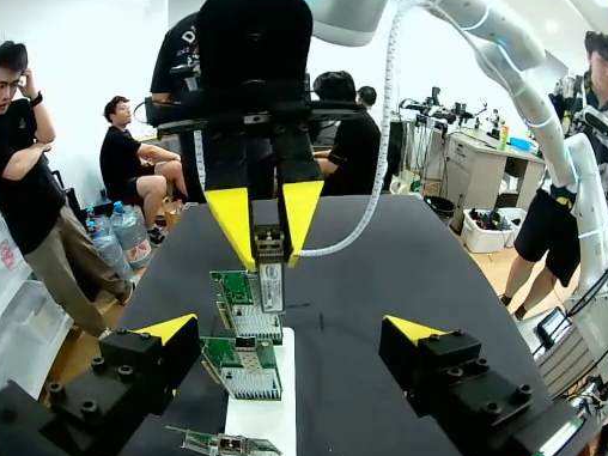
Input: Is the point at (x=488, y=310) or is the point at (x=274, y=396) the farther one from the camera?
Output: the point at (x=488, y=310)
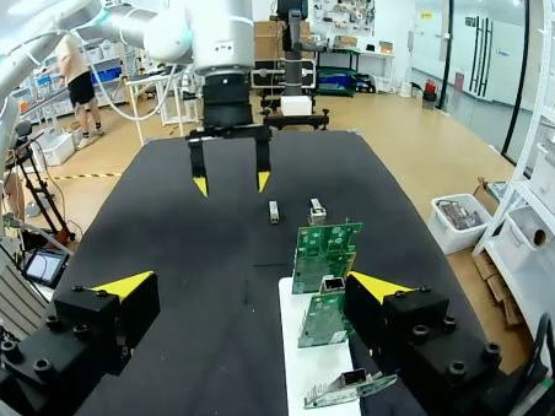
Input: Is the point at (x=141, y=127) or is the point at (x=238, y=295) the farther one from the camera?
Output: the point at (x=141, y=127)
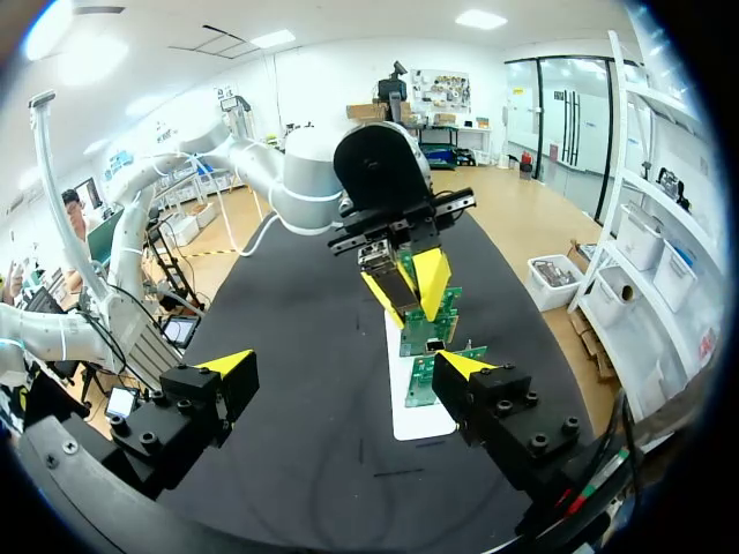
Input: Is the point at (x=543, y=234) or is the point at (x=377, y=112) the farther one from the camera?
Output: the point at (x=377, y=112)
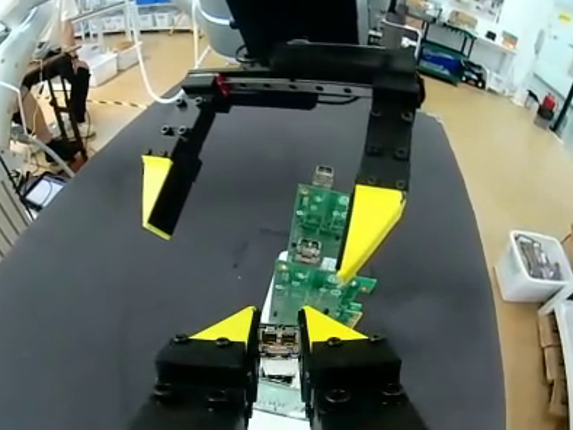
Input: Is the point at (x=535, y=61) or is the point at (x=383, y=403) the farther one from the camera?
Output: the point at (x=535, y=61)
